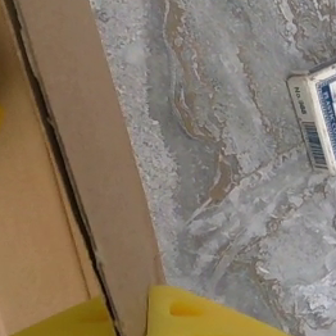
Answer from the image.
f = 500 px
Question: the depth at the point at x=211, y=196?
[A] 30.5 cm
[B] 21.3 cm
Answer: A

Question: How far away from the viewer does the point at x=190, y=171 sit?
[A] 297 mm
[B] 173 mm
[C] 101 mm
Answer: A

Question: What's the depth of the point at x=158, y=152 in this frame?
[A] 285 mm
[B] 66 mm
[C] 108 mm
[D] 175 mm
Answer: A

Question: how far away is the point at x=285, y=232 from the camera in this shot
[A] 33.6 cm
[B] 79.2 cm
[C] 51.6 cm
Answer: A

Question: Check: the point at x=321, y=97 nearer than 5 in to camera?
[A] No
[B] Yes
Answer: A

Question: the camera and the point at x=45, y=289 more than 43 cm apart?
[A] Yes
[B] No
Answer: B

